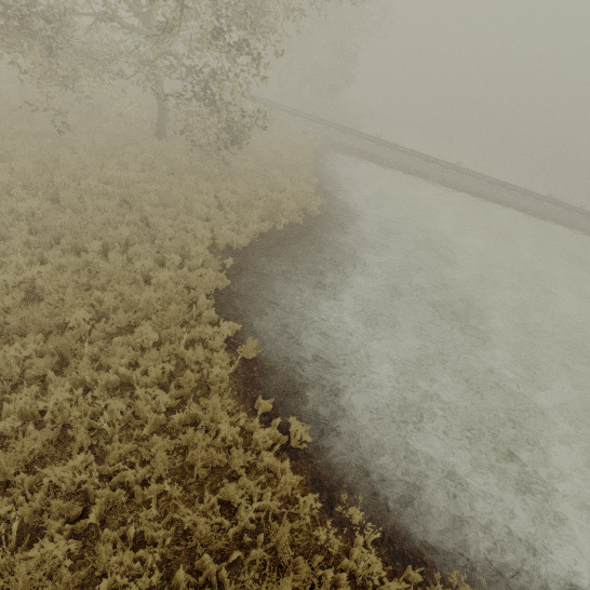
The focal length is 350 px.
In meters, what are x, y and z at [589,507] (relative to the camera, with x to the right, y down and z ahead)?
(6.42, 4.62, 7.01)

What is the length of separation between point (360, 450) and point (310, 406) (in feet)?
4.24

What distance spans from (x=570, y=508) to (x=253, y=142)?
774 inches

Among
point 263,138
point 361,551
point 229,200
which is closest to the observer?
point 361,551

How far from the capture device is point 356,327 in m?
9.74

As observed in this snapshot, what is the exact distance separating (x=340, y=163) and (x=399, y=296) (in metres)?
14.2

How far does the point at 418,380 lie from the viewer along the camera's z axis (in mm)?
8716

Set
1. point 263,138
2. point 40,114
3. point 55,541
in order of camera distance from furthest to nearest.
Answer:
1. point 263,138
2. point 40,114
3. point 55,541

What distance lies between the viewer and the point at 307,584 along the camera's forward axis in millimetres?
4434

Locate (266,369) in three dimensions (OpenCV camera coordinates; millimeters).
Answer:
(-614, 1641, 7609)

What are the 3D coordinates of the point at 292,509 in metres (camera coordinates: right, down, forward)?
(-0.03, 3.26, 5.13)

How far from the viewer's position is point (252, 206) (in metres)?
13.3

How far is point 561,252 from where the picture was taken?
882 inches

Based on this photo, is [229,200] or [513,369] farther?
[229,200]

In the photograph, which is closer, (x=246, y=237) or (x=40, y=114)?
(x=246, y=237)

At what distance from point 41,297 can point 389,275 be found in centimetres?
1025

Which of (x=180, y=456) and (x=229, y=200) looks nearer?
(x=180, y=456)

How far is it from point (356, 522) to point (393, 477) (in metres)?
1.28

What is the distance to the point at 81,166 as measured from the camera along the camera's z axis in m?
12.2

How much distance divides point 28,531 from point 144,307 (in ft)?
13.9

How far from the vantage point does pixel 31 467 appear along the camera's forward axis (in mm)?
5080

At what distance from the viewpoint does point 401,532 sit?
553cm
